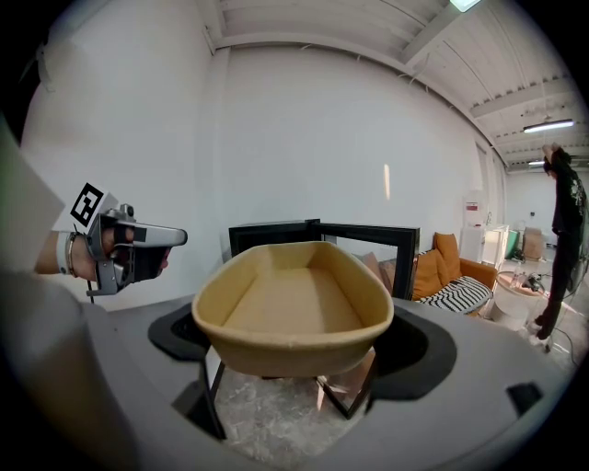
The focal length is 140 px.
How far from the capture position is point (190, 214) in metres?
0.72

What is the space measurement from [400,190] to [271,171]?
106.9 centimetres

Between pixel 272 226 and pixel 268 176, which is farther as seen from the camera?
pixel 268 176

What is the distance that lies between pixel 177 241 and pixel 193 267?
72.5 centimetres

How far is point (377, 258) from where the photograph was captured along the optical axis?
32.6 centimetres

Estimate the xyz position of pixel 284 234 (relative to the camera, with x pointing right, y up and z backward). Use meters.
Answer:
(-0.043, -0.012, -0.600)

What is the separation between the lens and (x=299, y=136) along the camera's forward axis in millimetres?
862

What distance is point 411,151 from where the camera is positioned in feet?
3.17

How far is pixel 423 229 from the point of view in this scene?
1.07 meters

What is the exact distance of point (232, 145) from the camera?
0.81m

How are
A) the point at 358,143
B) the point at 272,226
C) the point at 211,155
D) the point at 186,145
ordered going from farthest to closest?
the point at 358,143 > the point at 211,155 > the point at 186,145 > the point at 272,226

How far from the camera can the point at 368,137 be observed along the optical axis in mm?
912

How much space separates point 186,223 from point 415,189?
5.887ft

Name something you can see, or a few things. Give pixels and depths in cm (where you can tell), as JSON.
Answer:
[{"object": "fridge", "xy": [277, 235], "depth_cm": 59.4}, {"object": "container", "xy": [294, 308]}]

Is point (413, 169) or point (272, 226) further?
point (413, 169)

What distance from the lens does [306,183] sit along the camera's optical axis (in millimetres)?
911

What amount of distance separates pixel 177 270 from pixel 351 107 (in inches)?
64.39

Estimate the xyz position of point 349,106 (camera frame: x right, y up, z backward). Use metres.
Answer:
(0.443, 1.021, -0.862)
